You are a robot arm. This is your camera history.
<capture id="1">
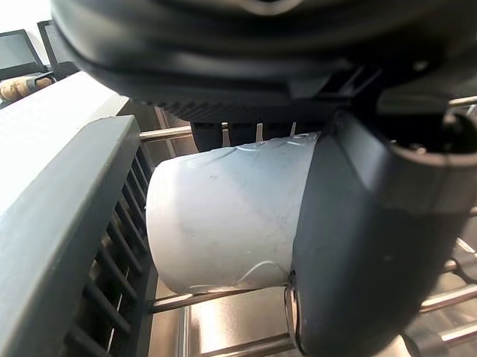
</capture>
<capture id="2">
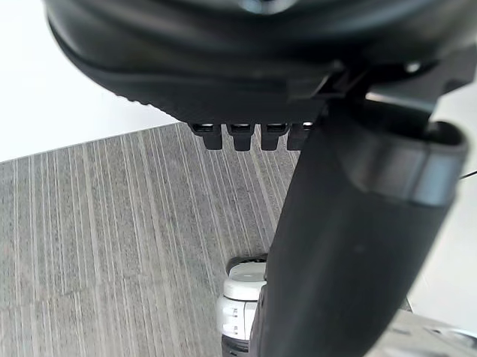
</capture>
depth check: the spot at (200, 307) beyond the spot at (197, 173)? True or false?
False.
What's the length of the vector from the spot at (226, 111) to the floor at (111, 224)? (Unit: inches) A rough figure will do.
Approximately 27 inches.
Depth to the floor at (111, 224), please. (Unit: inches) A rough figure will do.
25 inches.
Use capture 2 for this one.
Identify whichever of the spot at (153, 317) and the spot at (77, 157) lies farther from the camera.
The spot at (77, 157) is the more distant one.
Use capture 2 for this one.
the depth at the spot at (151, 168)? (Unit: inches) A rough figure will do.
About 27 inches.
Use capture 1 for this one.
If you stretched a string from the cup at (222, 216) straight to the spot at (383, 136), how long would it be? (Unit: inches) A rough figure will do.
I'd say 2 inches.
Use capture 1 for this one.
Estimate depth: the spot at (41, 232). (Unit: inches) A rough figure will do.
It's roughly 4 inches from the lens.
